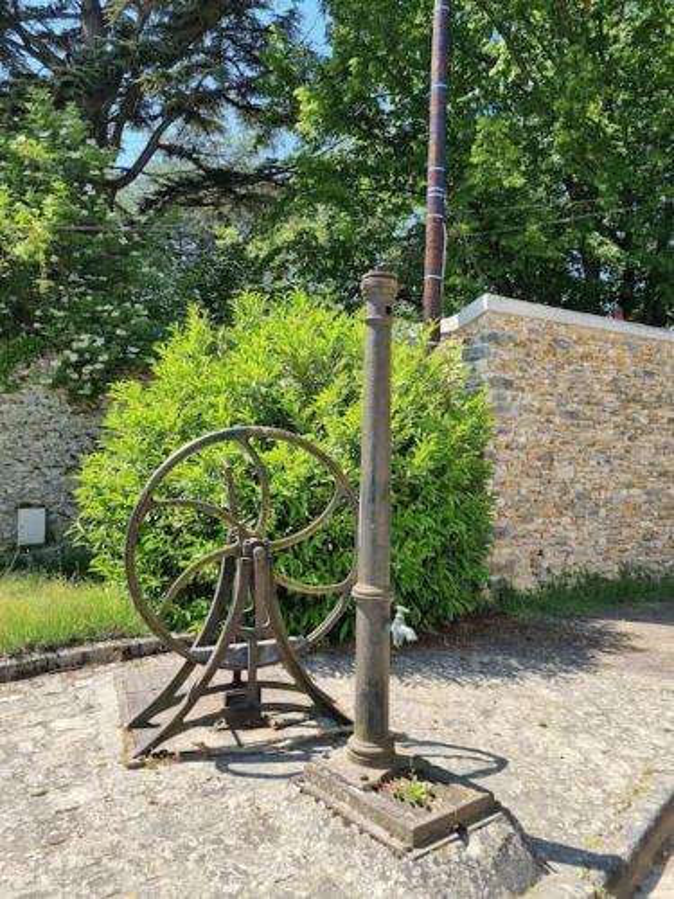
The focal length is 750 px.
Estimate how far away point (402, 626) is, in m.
4.707
